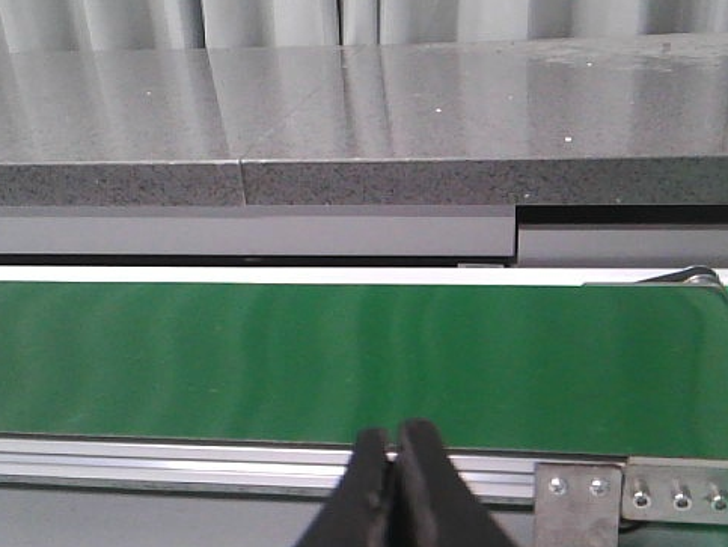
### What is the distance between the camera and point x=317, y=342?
Approximately 38.4cm.

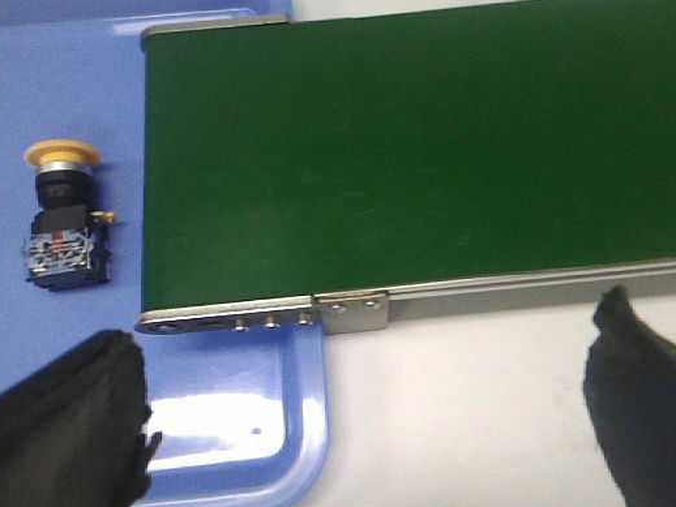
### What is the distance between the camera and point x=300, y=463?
Approximately 31.4cm.

